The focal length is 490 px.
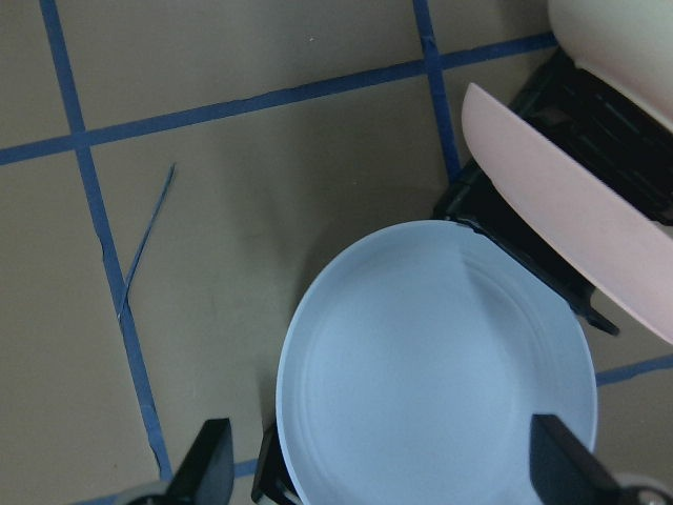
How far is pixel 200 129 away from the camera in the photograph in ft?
1.06

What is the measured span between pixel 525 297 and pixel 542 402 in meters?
0.07

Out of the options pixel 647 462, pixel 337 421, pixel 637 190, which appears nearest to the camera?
pixel 637 190

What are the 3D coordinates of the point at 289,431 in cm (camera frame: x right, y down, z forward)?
(-2.9, 10.3, 28.4)

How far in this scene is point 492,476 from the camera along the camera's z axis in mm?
314

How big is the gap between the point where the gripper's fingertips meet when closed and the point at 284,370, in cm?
12.5

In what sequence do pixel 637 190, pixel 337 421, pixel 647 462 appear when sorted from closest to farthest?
1. pixel 637 190
2. pixel 337 421
3. pixel 647 462

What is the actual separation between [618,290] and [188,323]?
0.839 ft

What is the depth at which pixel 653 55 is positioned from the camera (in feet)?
0.60

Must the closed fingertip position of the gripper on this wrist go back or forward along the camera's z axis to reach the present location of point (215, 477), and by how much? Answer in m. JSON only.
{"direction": "back", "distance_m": 0.034}

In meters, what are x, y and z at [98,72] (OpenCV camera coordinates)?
(-0.156, -0.118, 0.315)

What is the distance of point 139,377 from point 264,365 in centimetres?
8.3

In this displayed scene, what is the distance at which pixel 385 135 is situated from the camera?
0.33m

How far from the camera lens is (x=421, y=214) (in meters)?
0.33

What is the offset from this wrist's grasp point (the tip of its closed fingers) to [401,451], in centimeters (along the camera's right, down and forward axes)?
(2.8, 7.1, 15.8)

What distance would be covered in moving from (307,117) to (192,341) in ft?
0.55

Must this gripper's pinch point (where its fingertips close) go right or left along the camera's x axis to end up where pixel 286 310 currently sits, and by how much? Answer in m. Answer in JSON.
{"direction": "left", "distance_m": 0.048}

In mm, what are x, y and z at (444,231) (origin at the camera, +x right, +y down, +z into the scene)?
(64, -14, 298)

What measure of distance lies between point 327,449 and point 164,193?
19.6 cm

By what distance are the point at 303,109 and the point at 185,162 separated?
85mm

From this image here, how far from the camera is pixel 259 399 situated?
33.4 cm

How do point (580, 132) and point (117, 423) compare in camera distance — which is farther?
point (117, 423)

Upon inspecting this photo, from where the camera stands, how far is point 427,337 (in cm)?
32.2

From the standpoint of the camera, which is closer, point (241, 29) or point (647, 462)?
point (241, 29)

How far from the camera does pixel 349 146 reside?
32.8cm

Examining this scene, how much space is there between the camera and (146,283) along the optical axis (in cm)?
32.4

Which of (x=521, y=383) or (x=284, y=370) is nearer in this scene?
(x=284, y=370)
